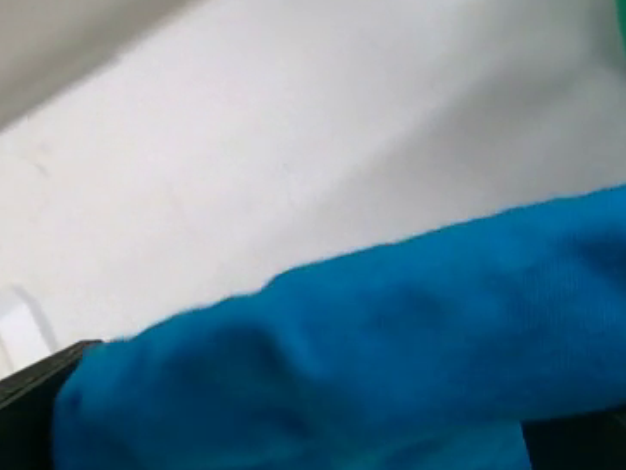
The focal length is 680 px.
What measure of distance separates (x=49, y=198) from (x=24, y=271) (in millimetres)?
65

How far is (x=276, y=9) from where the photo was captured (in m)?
0.601

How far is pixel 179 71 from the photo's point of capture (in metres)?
0.593

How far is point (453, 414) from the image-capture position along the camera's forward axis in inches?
4.06

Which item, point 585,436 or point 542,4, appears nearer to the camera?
point 585,436

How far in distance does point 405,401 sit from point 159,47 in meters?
0.565

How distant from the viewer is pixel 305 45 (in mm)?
574

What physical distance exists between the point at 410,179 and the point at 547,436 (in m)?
0.379

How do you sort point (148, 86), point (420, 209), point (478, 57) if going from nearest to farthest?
point (420, 209) < point (478, 57) < point (148, 86)

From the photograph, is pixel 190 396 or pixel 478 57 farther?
pixel 478 57

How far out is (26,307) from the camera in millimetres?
496

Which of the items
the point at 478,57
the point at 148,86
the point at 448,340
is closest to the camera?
the point at 448,340

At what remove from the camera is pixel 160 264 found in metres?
0.508

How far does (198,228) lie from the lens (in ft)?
1.691

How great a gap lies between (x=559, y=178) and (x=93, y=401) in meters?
0.416

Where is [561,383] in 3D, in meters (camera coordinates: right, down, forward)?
(0.038, 0.023, 0.101)

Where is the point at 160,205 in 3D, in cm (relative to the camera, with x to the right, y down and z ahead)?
(-11.9, -2.2, 53.3)

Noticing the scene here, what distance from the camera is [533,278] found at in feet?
0.331

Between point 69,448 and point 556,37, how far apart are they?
50.4cm

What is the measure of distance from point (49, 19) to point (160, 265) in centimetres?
24.6

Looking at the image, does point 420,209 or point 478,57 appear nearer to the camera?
point 420,209

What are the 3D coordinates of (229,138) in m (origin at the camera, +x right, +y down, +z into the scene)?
(-0.066, -0.076, 0.548)

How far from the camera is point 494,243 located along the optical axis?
0.105 meters
